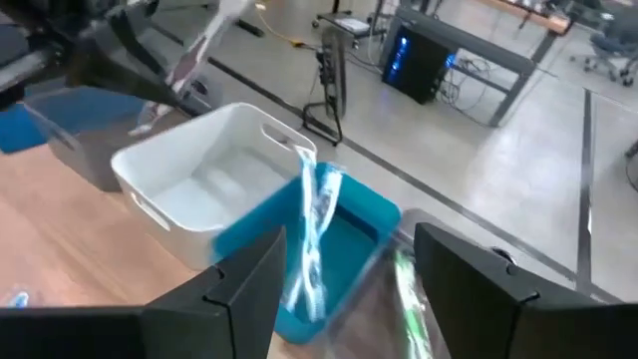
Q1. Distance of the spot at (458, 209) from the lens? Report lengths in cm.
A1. 180.7

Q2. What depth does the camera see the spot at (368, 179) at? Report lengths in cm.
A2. 182.3

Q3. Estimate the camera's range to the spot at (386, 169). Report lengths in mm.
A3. 1933

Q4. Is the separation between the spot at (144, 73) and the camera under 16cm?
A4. No.

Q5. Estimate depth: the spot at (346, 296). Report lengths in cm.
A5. 35.8

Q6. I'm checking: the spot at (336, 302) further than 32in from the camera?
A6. No.

